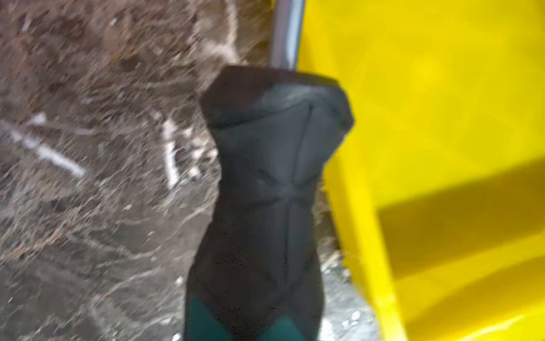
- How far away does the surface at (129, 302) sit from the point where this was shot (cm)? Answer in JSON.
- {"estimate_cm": 24.6}
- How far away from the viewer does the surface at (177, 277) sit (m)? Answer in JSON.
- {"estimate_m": 0.249}
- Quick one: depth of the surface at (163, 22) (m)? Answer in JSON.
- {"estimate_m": 0.242}
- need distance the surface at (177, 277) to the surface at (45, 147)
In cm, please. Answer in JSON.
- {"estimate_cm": 10.8}
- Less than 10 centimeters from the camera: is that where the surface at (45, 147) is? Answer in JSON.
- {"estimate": false}
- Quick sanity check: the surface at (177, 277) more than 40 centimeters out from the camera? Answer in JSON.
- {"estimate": false}
